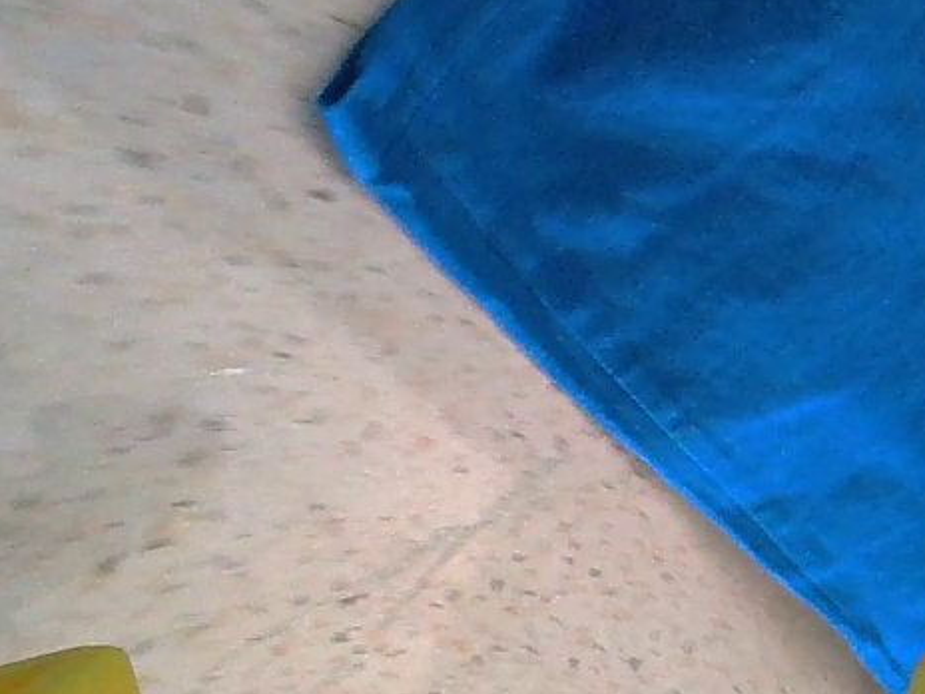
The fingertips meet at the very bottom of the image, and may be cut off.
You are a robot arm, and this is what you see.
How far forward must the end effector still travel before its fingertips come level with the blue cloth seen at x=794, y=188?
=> That'd be 17.7 centimeters.
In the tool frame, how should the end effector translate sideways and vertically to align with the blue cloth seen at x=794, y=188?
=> Shift 8.4 centimeters right and 2.4 centimeters up.
